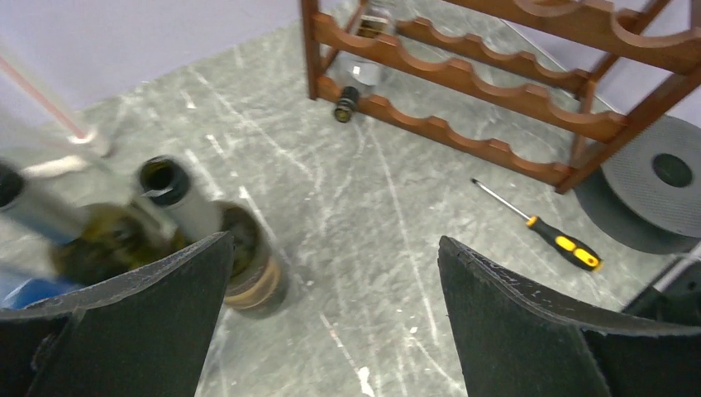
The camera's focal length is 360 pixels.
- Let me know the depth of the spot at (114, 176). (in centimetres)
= 52.2
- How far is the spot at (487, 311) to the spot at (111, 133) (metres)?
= 0.631
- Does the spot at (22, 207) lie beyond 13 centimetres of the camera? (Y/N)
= Y
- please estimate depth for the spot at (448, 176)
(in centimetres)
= 54.2
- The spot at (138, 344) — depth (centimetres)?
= 8.3
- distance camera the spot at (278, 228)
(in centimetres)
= 49.5
